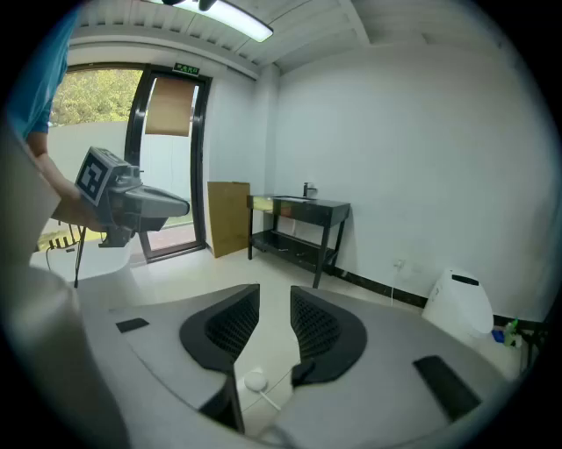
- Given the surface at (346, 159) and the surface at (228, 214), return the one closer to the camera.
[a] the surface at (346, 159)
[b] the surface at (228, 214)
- [a]
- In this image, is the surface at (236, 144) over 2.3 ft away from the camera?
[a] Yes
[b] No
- [a]
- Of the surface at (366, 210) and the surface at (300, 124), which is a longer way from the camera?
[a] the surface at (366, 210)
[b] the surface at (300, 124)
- [b]
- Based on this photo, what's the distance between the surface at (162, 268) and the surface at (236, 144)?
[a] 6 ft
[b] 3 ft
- [a]
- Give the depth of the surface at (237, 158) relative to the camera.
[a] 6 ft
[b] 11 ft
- [a]
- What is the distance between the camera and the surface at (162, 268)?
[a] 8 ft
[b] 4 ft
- [b]
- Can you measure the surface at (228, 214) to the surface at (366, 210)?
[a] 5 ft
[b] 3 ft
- [a]
